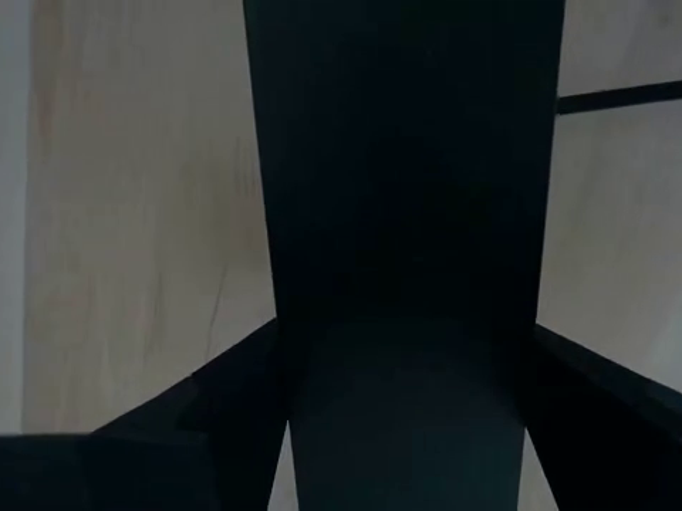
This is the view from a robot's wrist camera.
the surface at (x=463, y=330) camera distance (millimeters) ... 87
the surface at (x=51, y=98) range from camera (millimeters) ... 144
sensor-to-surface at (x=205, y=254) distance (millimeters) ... 154
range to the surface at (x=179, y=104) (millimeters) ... 142
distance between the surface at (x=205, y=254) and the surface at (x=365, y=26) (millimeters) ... 102
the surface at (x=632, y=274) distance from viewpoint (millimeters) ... 146
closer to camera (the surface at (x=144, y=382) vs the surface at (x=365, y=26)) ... surface at (x=365, y=26)
